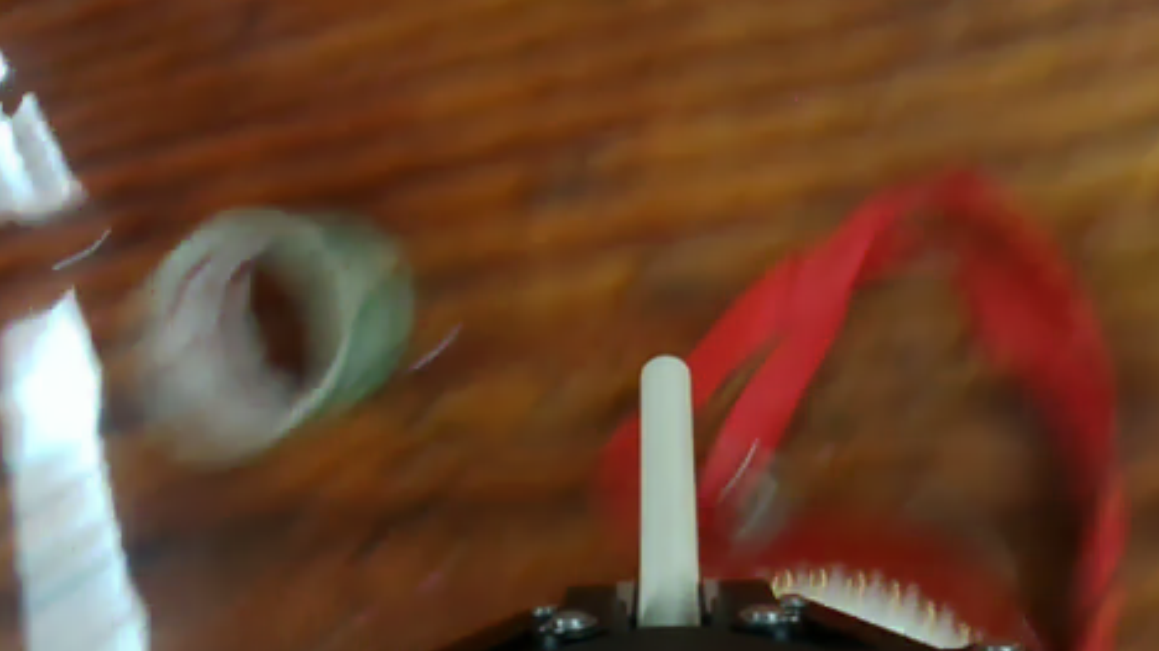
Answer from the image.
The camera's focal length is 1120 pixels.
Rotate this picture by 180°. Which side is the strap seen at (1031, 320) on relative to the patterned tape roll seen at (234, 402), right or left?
Left
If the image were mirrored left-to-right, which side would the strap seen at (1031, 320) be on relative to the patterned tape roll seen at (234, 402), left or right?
Left
